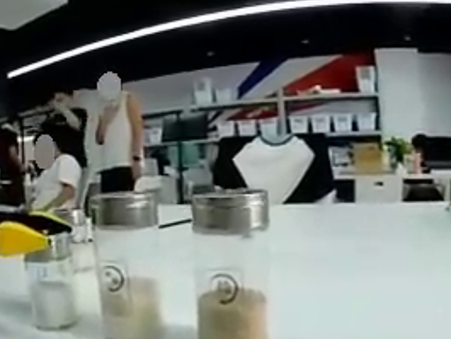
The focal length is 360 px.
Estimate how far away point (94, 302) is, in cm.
37.7
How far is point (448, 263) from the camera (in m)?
0.395
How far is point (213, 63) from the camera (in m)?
4.900
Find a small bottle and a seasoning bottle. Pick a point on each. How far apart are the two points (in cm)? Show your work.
Small bottle: pixel (50, 275), depth ≈ 30.6 cm
Seasoning bottle: pixel (228, 217), depth ≈ 23.0 cm
Difference in the image plane ≈ 15.9 cm
Depth difference = 30.6 − 23.0 = 7.6 cm
Total distance = √(difference in the image plane² + depth difference²) = √(15.9² + 7.6²) = 17.6 cm
